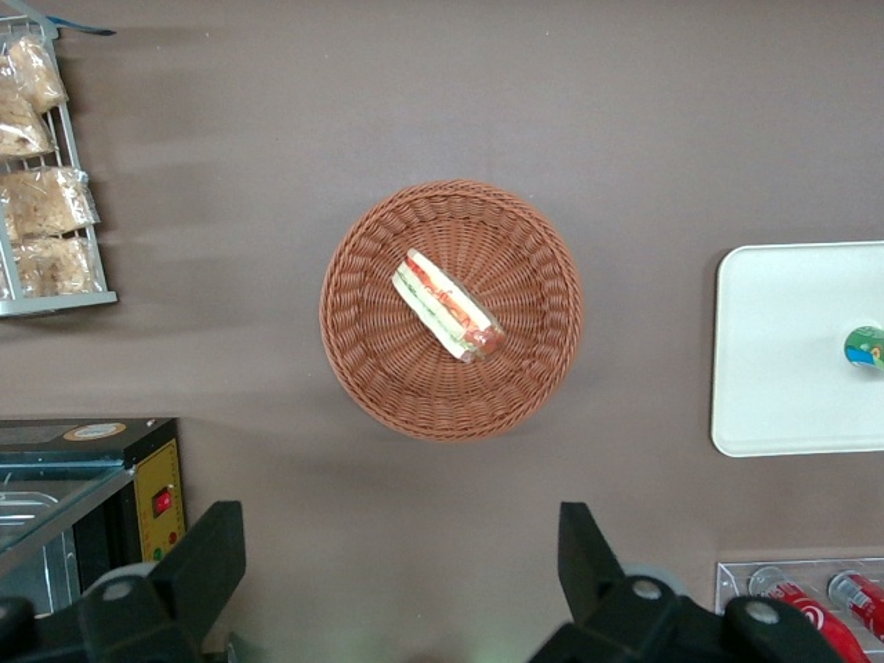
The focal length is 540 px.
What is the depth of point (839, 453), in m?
0.66
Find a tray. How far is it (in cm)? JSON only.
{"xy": [781, 359], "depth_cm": 63.7}
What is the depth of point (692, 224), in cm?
61.1
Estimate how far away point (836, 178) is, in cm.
60.6
